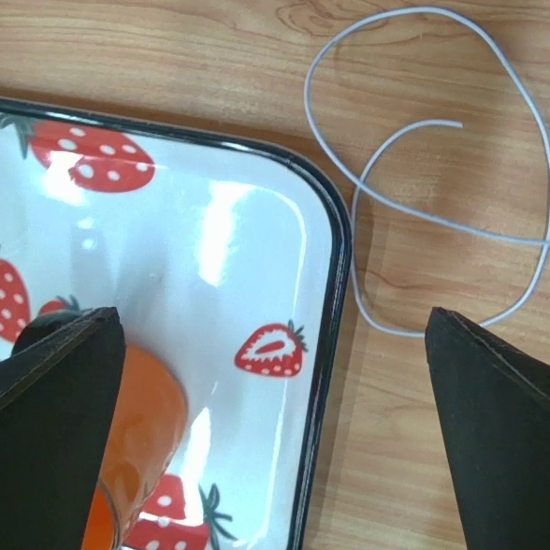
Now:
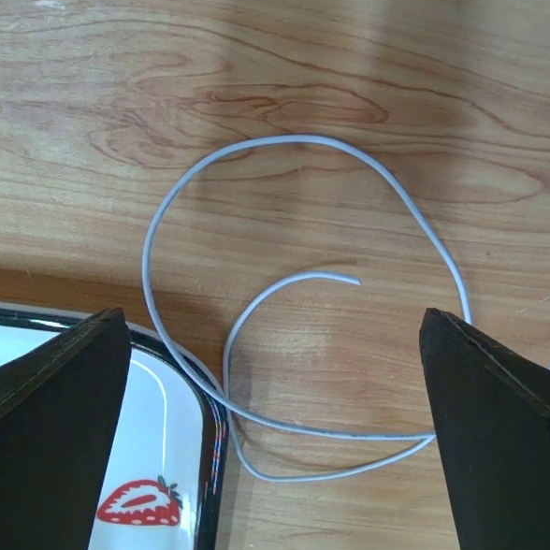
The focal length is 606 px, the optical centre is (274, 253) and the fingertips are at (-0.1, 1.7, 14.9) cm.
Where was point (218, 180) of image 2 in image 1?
[361, 45]
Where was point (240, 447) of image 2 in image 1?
[357, 297]
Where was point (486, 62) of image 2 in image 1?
out of view
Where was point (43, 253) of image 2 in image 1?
[232, 105]
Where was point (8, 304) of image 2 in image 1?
[206, 130]
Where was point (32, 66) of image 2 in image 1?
out of view
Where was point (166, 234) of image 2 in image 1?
[319, 89]
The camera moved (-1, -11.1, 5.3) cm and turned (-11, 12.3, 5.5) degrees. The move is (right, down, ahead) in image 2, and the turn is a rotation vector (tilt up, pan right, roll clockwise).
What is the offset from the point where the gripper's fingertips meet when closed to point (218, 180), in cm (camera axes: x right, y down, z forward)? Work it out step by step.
Same point in image 1: (361, 45)
Lens distortion: small
Corrected for the turn = (361, 45) rotated by (11, -12.3, -5.5) degrees = (204, -97)
Disparity in y = -97 − 180 = -277 px
Pixels from centre = -97 − 253 = -350 px
Depth = (focal length × move down − pixels from centre × move ahead) / disparity = (606 × (-11.1) − (-350) × 5.3) / (-277) = (-6726.6 − (-1855)) / (-277) = -4871.6 / (-277) = 17.6 cm
Right of the camera = (x − centre x) × depth / focal length = (218 − 274) × 17.6 / 606 = -1.6 cm
Down from the camera = (y − centre y) × depth / focal length = (180 − 253) × 17.6 / 606 = -2.1 cm
Offset = (right, down, depth) − fingertips = (-1.6, -2.1, 17.6) − (-0.1, 1.7, 14.9) = (-1.5, -3.8, 2.7) cm
Is that point where the fingertips would close? no
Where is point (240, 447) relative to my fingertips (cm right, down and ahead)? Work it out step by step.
Same point in image 1: (357, 297)
Lens distortion: small
Corrected for the turn = (357, 297) rotated by (11, -12.3, -5.5) degrees = (224, 178)
Disparity in y = 178 − 447 = -269 px
Pixels from centre = 178 − 253 = -75 px
Depth = (focal length × move down − pixels from centre × move ahead) / disparity = (606 × (-11.1) − (-75) × 5.3) / (-269) = (-6726.6 − (-397.5)) / (-269) = -6329.1 / (-269) = 23.5 cm
Right of the camera = (x − centre x) × depth / focal length = (240 − 274) × 23.5 / 606 = -1.3 cm
Down from the camera = (y − centre y) × depth / focal length = (447 − 253) × 23.5 / 606 = 7.5 cm
Offset = (right, down, depth) − fingertips = (-1.3, 7.5, 23.5) − (-0.1, 1.7, 14.9) = (-1.2, 5.8, 8.6) cm
Is that point where the fingertips would close? no
